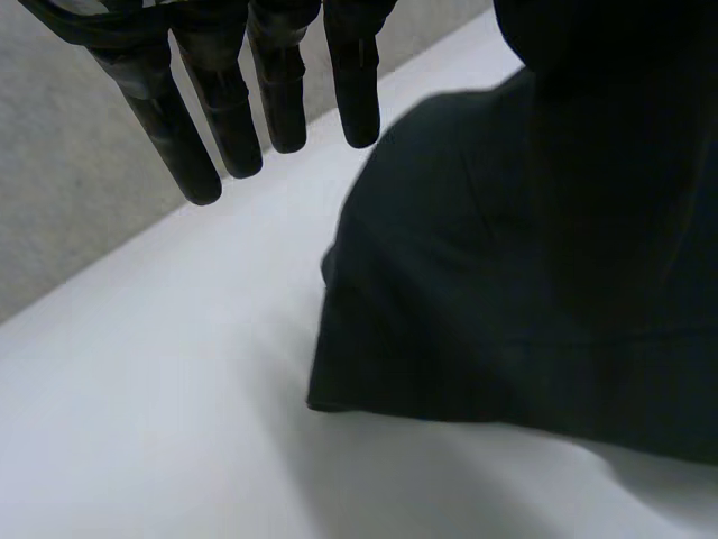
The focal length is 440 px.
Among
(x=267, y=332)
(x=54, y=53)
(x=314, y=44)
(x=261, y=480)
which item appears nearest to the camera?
(x=261, y=480)

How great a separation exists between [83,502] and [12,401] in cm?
18.5

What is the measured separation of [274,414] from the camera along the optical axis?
1.028 feet

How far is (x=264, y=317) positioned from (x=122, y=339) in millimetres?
159

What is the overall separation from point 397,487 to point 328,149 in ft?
1.61

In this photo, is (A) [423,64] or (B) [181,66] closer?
(B) [181,66]

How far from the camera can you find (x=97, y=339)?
45.5 centimetres

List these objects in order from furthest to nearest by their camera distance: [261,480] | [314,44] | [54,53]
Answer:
[314,44], [54,53], [261,480]

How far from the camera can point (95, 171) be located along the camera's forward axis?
0.61m

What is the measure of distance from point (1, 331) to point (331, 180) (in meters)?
0.46

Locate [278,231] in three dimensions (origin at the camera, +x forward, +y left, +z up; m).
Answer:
(0.503, 0.093, 0.047)

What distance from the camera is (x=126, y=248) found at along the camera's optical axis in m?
0.61

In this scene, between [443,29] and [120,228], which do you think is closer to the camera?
[120,228]

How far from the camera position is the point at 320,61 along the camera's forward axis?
716 mm

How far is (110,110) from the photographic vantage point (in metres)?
0.59

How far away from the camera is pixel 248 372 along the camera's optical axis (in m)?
0.35

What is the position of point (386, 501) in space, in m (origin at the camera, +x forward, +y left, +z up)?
(0.244, -0.015, -0.127)

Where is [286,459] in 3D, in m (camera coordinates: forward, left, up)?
(0.285, 0.048, -0.121)

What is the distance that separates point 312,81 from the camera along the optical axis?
28.36 inches

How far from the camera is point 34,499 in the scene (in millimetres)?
318

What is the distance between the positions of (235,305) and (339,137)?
33.7cm

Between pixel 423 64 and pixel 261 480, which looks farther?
pixel 423 64

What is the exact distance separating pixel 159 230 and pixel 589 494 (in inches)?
23.04
